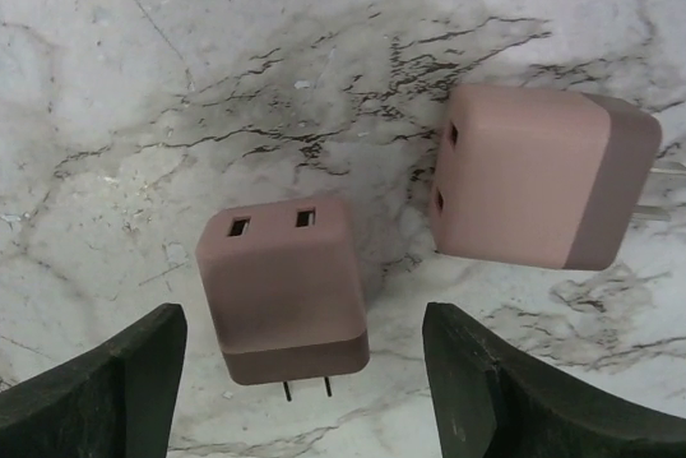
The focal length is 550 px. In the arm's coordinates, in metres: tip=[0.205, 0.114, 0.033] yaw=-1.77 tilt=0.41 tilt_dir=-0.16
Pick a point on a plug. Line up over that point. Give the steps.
Plug: pixel (277, 258)
Where the gripper would land: (306, 314)
Error right in the picture ≈ -0.007 m
Error up in the picture ≈ 0.019 m
Picture right, in the arm's axes = (cos(yaw), sin(yaw)) = (cos(-1.77), sin(-1.77)) = (-0.198, -0.980)
Picture up, in the arm's axes = (-sin(yaw), cos(yaw)) = (0.980, -0.198)
Move = error right * picture right + error up * picture up = -0.007 * (-0.198, -0.980) + 0.019 * (0.980, -0.198) = (0.020, 0.003) m
Target = tip + move = (0.205, 0.114) + (0.020, 0.003) = (0.225, 0.117) m
Length of the move = sqrt(0.020^2 + 0.003^2) = 0.02022 m
Lined up before moving (within 0.02 m)? 0.02022 >= 0.02, so no
